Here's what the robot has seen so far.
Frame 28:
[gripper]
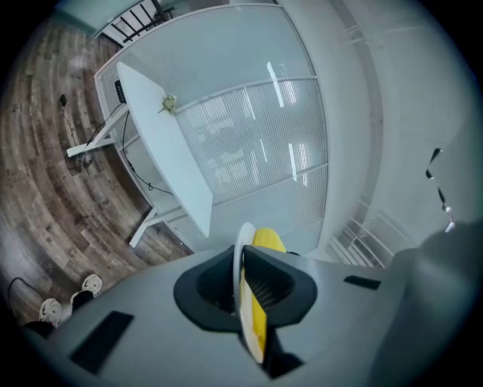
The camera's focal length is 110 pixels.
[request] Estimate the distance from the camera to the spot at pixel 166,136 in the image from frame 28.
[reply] 65.5 cm
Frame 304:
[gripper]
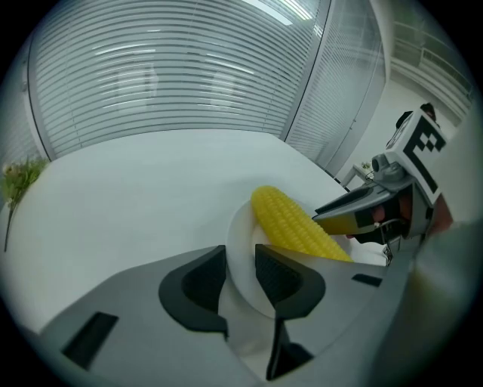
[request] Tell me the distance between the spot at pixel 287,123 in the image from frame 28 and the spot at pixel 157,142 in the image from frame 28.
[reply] 121.4 cm
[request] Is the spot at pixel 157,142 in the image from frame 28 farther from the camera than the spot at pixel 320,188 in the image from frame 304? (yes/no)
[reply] yes
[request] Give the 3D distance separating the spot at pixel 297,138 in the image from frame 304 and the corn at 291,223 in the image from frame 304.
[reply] 72.6 cm
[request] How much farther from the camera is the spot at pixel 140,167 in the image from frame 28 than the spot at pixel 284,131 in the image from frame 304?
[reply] 44.9 cm
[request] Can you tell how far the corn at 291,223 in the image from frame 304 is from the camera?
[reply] 12.5 cm
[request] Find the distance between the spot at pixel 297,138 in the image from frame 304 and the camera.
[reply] 66.1 cm
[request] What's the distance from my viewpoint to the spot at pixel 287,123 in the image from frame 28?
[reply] 108.1 cm
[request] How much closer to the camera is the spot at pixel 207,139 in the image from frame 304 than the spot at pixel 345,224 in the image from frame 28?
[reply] 201.9 cm
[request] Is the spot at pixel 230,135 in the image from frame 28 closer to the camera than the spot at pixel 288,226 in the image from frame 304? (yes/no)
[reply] no
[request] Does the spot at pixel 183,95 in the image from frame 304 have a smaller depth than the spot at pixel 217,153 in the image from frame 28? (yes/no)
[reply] yes
